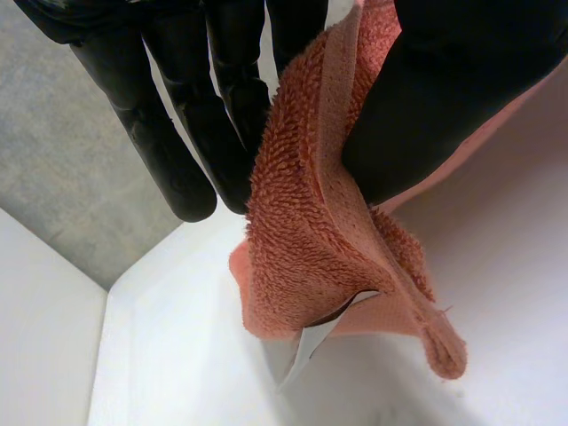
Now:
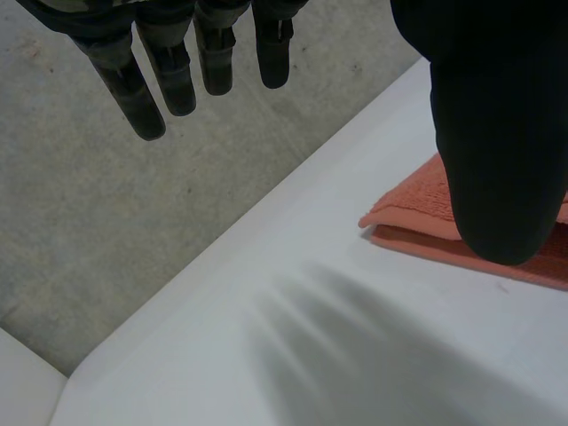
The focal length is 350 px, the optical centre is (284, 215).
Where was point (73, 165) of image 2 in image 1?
[107, 106]
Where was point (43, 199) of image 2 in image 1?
[81, 137]
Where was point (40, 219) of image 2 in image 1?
[79, 155]
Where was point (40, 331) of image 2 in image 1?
[81, 252]
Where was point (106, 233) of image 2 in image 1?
[136, 171]
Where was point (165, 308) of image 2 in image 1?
[193, 238]
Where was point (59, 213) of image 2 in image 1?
[95, 150]
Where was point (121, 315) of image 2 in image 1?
[149, 242]
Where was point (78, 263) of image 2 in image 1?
[112, 195]
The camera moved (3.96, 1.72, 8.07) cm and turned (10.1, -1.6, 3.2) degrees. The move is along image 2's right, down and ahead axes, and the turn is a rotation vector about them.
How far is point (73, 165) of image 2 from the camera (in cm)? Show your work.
Match in image 1: (107, 106)
Lens distortion: small
Corrected for the turn = (107, 106) rotated by (-10.1, 1.6, -3.2) degrees = (121, 181)
Disparity in x = 121 − 73 = 48 px
Pixels from centre = 121 − 284 = -163 px
Depth = (focal length × move right − pixels from centre × move ahead) ÷ disparity = (350 × 3.96 − (-163) × 8.07) ÷ 48 = (1386 − (-1315.41)) ÷ 48 = 2701.41 ÷ 48 = 56.3 cm
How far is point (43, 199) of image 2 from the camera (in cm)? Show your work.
Match in image 1: (81, 137)
Lens distortion: small
Corrected for the turn = (81, 137) rotated by (-10.1, 1.6, -3.2) degrees = (96, 211)
Disparity in x = 96 − 43 = 53 px
Pixels from centre = 96 − 284 = -188 px
Depth = (focal length × move right − pixels from centre × move ahead) ÷ disparity = (350 × 3.96 − (-188) × 8.07) ÷ 53 = (1386 − (-1517.16)) ÷ 53 = 2903.16 ÷ 53 = 54.8 cm
